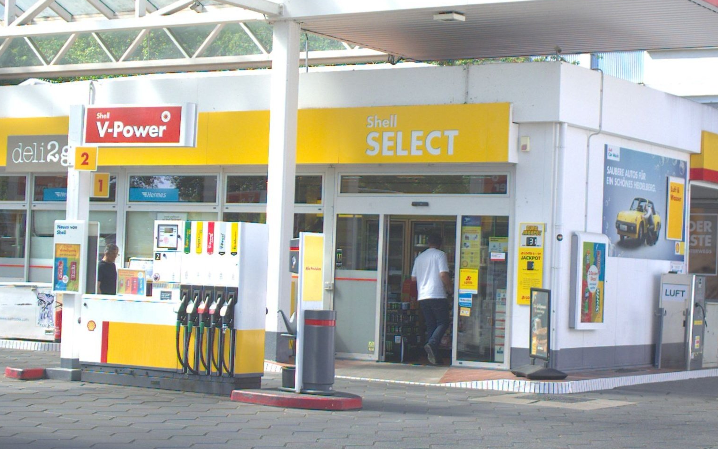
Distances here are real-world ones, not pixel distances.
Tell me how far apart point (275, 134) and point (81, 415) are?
954 cm

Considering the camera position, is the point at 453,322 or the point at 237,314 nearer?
the point at 237,314

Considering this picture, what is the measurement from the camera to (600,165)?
2274 cm

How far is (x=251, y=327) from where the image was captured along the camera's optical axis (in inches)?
704

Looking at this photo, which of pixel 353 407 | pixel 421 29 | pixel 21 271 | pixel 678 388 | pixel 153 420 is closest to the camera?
pixel 153 420

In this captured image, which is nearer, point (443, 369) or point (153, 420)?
point (153, 420)

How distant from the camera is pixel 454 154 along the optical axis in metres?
22.3

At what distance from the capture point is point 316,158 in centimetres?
2357

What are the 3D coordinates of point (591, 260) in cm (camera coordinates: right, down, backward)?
(321, 49, -2228)

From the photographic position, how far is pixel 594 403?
61.8 ft

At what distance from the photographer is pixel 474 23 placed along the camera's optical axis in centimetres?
2305

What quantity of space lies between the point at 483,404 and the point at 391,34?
25.4 feet

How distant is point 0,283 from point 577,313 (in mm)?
10526

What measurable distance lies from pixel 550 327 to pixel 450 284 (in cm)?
210

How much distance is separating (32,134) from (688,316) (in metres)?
11.0

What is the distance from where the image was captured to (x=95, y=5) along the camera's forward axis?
99.2 ft

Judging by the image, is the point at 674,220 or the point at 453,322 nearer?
the point at 453,322

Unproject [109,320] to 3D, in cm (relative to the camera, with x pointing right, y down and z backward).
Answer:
(-295, 113, -1900)

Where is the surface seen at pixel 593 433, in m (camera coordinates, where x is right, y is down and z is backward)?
(2.29, 2.02, -15.79)

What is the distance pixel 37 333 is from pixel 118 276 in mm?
3199

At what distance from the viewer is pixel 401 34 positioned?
24.3m

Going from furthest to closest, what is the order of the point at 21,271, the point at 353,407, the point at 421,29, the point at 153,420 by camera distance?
the point at 21,271
the point at 421,29
the point at 353,407
the point at 153,420

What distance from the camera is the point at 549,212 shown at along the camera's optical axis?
2192 centimetres
